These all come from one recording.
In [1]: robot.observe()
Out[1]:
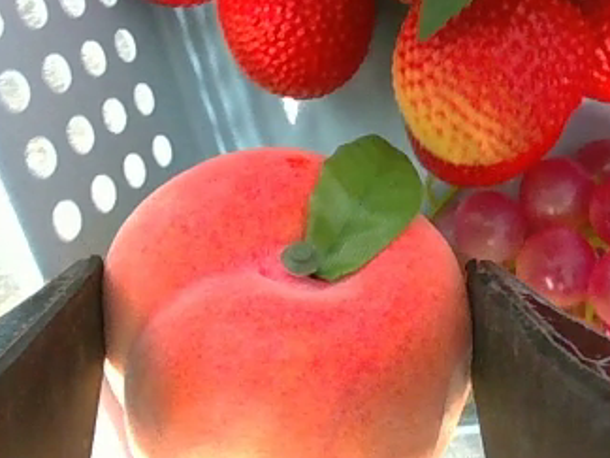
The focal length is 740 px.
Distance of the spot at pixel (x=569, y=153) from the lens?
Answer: Estimated at 195 mm.
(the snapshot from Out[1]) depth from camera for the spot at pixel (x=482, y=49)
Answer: I'd say 132 mm.
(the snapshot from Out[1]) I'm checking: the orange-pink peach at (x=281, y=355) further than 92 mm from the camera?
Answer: Yep.
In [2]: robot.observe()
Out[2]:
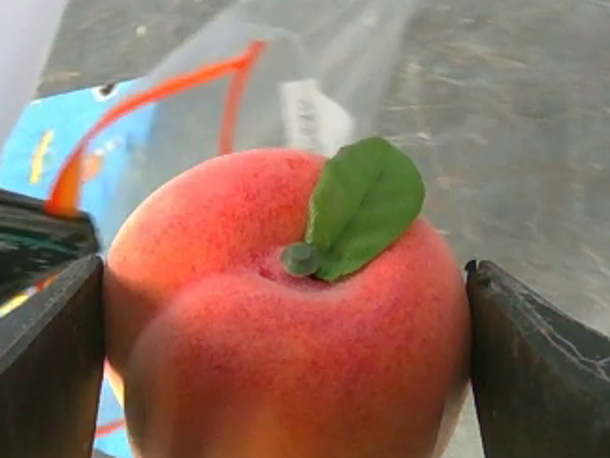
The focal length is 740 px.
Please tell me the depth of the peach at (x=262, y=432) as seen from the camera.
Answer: Somewhere near 116 mm.
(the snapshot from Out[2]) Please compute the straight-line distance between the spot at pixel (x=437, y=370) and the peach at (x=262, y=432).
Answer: Approximately 32 mm.
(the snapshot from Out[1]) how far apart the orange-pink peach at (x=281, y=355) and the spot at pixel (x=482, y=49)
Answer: I get 65 mm.
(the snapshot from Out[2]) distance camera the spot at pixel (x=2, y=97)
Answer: Roughly 776 mm.
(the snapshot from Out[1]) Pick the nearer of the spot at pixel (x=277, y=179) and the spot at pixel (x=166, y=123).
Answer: The spot at pixel (x=277, y=179), I think.
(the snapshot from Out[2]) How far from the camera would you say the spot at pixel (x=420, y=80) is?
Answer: I'd estimate 420 mm.
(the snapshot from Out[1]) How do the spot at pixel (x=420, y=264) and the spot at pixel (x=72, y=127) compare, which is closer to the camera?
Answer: Going with the spot at pixel (x=420, y=264).
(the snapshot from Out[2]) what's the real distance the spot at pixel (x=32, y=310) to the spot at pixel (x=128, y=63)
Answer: ~540 mm
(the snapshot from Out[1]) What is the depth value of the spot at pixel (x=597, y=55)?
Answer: The camera is 151 mm from the spot at pixel (x=597, y=55).
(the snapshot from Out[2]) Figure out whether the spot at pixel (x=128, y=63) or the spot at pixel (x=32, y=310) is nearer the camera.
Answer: The spot at pixel (x=32, y=310) is nearer the lens.
